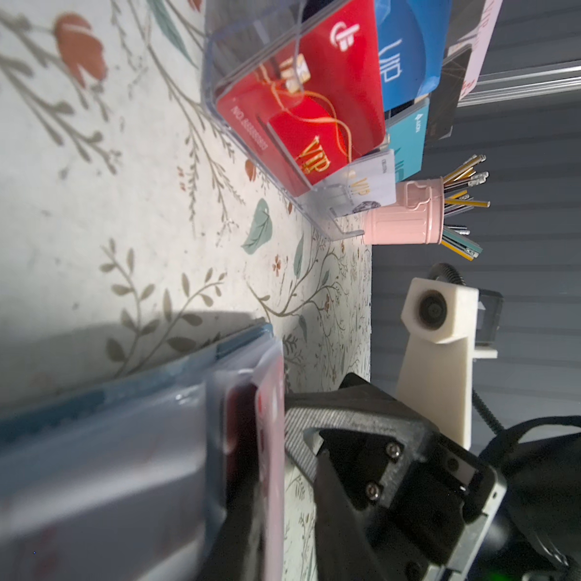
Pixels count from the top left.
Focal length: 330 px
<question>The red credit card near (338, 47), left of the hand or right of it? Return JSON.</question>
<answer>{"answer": "right"}</answer>
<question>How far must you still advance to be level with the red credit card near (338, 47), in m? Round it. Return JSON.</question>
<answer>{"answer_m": 0.07}</answer>
